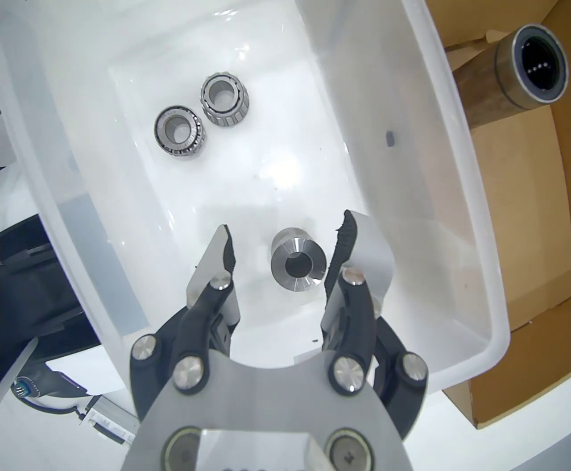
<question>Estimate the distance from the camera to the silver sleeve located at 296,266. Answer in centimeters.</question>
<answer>14.3</answer>
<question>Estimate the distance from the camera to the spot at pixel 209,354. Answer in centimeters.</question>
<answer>6.3</answer>
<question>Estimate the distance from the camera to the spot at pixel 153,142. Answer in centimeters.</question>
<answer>17.8</answer>
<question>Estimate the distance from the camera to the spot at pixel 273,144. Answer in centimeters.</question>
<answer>18.1</answer>
